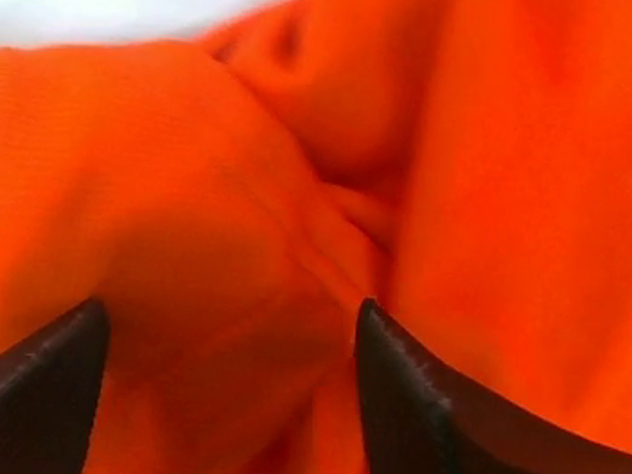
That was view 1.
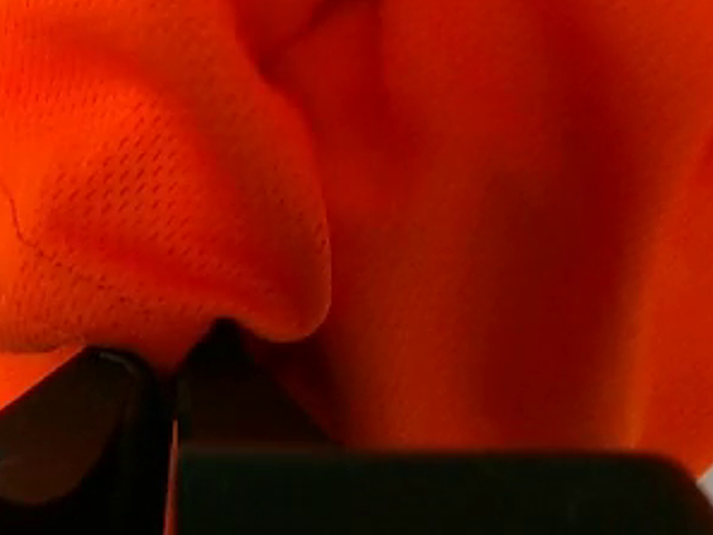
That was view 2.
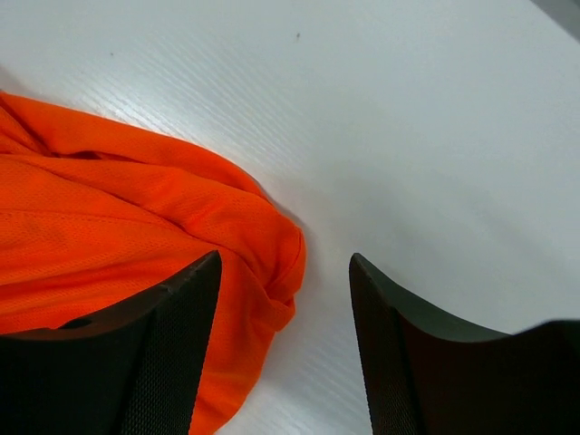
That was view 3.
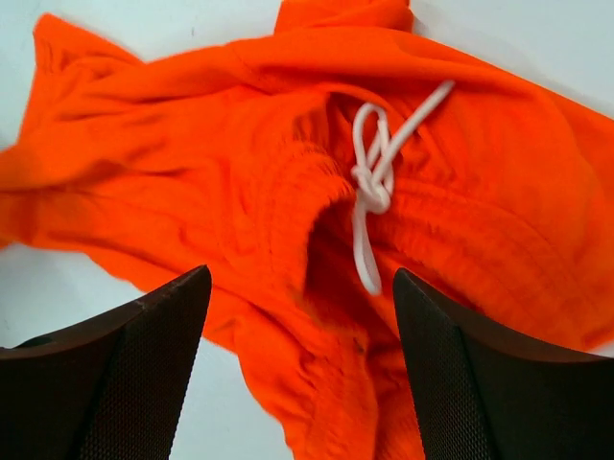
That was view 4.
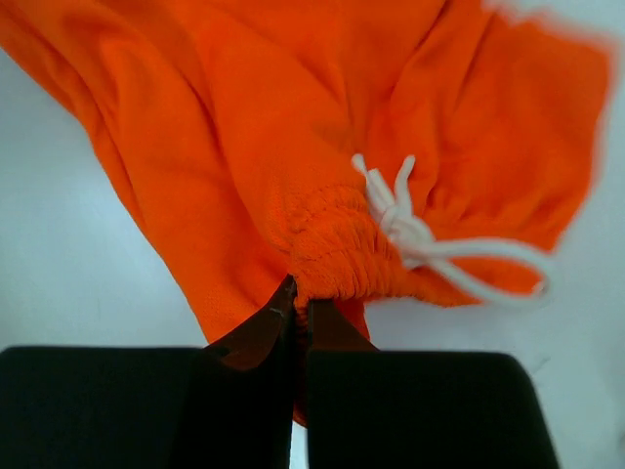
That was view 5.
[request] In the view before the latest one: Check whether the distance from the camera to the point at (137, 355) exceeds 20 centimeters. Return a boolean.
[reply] False
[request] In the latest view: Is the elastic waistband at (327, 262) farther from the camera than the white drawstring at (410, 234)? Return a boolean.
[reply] False
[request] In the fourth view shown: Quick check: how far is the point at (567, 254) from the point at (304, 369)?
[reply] 17.1 centimeters
